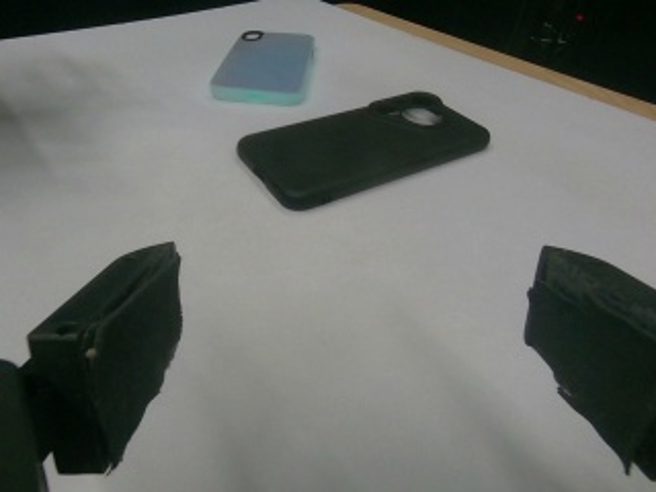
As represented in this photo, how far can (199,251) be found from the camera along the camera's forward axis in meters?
0.220

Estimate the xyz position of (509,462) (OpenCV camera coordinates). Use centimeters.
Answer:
(6.2, 7.4, 15.4)

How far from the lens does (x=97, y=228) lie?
227 mm

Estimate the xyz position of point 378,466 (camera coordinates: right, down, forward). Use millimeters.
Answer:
(17, 74, 150)

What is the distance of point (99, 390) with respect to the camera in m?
0.062

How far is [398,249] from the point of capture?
23.1 cm

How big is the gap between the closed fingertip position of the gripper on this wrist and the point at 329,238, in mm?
121

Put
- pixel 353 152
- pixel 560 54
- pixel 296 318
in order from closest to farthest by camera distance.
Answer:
pixel 296 318, pixel 353 152, pixel 560 54

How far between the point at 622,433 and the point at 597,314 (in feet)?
0.060

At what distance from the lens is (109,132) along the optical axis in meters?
0.300

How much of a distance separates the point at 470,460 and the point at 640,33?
1840 millimetres

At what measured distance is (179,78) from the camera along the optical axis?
1.220 ft

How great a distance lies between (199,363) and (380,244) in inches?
4.26

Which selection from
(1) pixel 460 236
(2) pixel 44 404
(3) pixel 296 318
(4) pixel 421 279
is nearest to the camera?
(2) pixel 44 404

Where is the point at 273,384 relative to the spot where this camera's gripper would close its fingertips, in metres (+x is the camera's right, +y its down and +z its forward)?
(-0.025, 0.046, 0.056)

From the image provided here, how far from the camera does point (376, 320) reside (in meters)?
0.195

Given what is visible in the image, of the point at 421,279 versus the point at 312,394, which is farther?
the point at 421,279

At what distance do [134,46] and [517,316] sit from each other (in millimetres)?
421

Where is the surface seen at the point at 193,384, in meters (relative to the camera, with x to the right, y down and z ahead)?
(-0.051, 0.052, 0.166)

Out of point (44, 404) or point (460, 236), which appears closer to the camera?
point (44, 404)

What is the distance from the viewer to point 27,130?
0.298 meters

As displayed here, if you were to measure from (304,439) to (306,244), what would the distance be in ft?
0.331

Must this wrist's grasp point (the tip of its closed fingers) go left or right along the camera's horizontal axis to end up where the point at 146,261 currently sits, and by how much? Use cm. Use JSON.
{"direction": "left", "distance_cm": 3.7}

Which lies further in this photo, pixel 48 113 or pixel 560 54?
pixel 560 54

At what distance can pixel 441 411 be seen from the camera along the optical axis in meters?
0.167

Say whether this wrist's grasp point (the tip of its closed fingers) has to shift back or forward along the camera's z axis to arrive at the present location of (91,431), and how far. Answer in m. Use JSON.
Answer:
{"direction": "back", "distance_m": 0.050}

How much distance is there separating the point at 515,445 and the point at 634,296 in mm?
108
